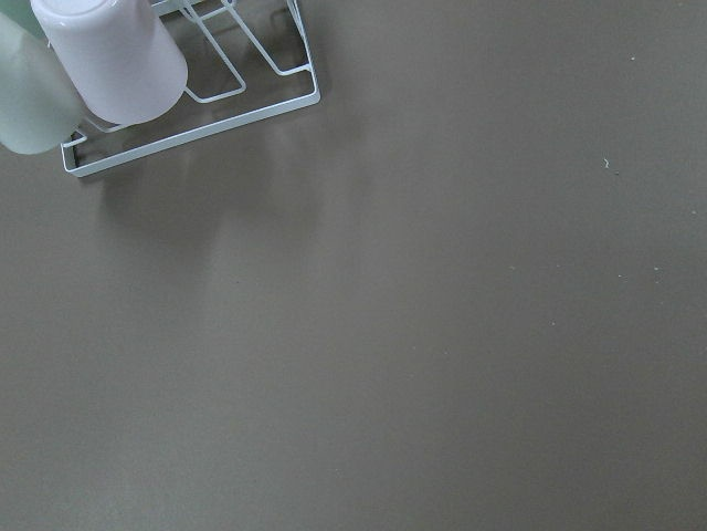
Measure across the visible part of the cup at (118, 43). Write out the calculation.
Physical span ≈ 6.6 cm
Edge pixels: (68, 74), (159, 19)
Span in pixels = √((159 - 68)² + (74 - 19)²) = 106 px
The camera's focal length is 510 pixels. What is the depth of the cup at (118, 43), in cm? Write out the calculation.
Depth = focal length × physical span / span in pixels = 510 × 6.6 / 106 = 31.8 cm
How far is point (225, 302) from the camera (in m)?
0.413
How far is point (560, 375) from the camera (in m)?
0.366
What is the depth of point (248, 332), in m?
0.406
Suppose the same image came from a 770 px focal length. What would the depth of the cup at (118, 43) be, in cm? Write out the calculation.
Depth = focal length × physical span / span in pixels = 770 × 6.6 / 106 = 47.9 cm
